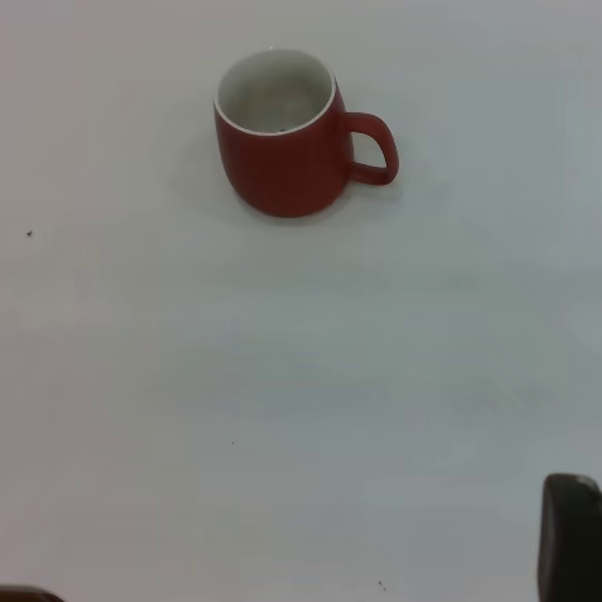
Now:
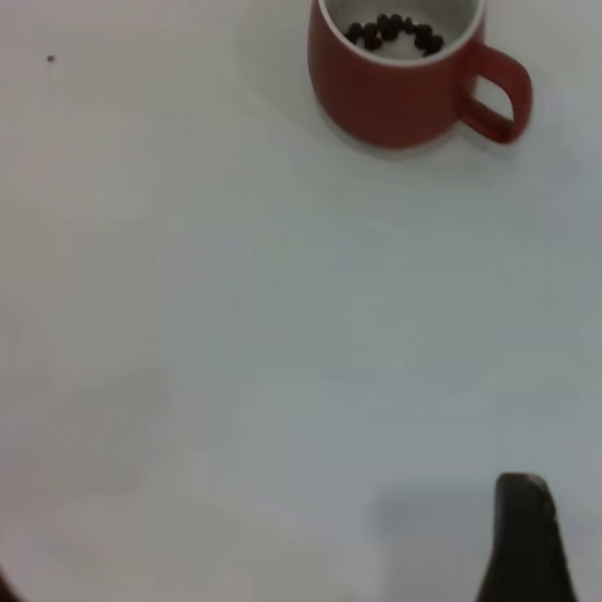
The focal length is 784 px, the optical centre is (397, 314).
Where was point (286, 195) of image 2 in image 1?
[233, 269]
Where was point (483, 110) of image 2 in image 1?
[365, 167]
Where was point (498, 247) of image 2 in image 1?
[407, 258]
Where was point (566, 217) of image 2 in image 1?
[452, 224]
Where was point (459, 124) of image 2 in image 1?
[351, 184]
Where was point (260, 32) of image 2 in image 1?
[184, 170]
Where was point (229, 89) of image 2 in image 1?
[170, 212]
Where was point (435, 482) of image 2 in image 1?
[414, 438]
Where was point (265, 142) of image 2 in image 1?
[207, 239]
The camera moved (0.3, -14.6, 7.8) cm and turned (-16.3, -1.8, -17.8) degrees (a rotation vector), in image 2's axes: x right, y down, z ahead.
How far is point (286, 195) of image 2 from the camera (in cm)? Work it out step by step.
In image 1: (233, 269)
Lens distortion: small
Without the rotation = (233, 269) rotated by (16.3, 1.8, 17.8) degrees = (307, -9)
Shift in y = -9 - 195 = -204 px
Pixels from centre = -9 - 314 = -323 px
Depth = (focal length × move down - pixels from centre × move ahead) / shift = (784 × (-14.6) - (-323) × 7.8) / (-204) = (-11446.4 - (-2519.4)) / (-204) = -8927 / (-204) = 43.8 cm
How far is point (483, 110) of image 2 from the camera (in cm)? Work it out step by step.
In image 1: (365, 167)
Lens distortion: small
Without the rotation = (365, 167) rotated by (16.3, 1.8, 17.8) degrees = (476, -79)
Shift in y = -79 - 110 = -189 px
Pixels from centre = -79 - 314 = -393 px
Depth = (focal length × move down - pixels from centre × move ahead) / shift = (784 × (-14.6) - (-393) × 7.8) / (-189) = (-11446.4 - (-3065.4)) / (-189) = -8381 / (-189) = 44.3 cm
